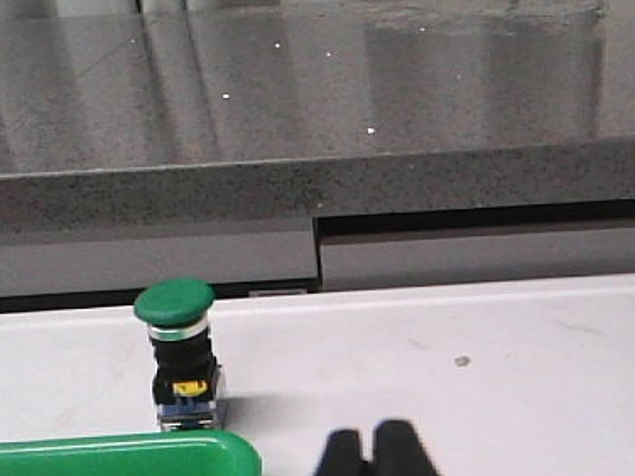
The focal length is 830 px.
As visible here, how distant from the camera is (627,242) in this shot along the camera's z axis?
0.549 metres

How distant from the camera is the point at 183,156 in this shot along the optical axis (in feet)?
1.775

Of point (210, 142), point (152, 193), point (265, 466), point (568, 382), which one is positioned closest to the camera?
point (265, 466)

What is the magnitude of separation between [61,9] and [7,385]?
739 millimetres

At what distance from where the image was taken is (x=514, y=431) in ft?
1.350

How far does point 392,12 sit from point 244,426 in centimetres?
65.9

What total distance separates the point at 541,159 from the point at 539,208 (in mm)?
44

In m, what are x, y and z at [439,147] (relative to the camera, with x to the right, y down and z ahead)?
(0.076, -0.056, 0.517)

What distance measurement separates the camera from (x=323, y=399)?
1.482 ft

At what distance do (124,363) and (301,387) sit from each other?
0.114 metres

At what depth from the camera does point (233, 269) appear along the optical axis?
22.33 inches

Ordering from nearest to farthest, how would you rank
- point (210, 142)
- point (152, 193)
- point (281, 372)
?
point (281, 372)
point (152, 193)
point (210, 142)

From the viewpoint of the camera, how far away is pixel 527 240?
0.551m

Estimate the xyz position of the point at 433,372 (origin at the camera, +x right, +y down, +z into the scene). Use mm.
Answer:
(65, 76, 466)

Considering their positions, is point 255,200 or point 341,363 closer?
point 341,363

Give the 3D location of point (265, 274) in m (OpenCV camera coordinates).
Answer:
(-0.035, 0.025, 0.570)

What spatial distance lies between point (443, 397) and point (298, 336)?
10.9 centimetres

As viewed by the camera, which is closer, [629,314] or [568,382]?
[568,382]

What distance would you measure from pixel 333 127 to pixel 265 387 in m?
0.198

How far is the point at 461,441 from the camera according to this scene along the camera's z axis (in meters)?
0.408

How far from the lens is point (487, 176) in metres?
0.515

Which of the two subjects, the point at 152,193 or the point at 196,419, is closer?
the point at 196,419

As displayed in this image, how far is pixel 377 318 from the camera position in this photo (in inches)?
20.72
